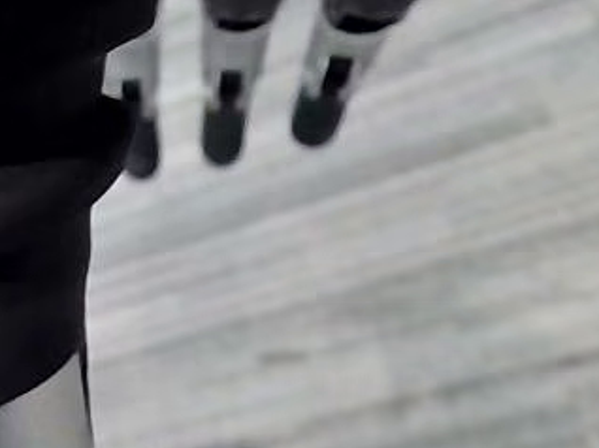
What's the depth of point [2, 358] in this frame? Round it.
Roughly 6 cm from the viewpoint.
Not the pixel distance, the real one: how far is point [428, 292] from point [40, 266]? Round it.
Roughly 51 cm in a straight line.
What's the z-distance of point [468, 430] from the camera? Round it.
Somewhere near 51 cm.
